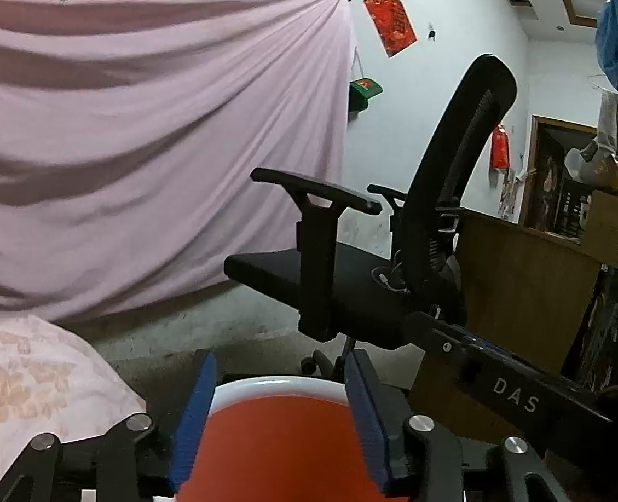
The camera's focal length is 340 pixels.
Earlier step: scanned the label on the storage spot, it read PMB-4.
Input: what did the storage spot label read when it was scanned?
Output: The label read PMB-4.
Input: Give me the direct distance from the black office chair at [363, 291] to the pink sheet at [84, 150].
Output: ~781 millimetres
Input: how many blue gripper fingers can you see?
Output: two blue fingers
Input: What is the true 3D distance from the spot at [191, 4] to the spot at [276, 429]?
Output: ~1115 millimetres
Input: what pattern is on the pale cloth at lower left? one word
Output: floral
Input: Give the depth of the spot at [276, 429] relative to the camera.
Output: ~346 millimetres
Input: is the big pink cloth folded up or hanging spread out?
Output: hanging spread out
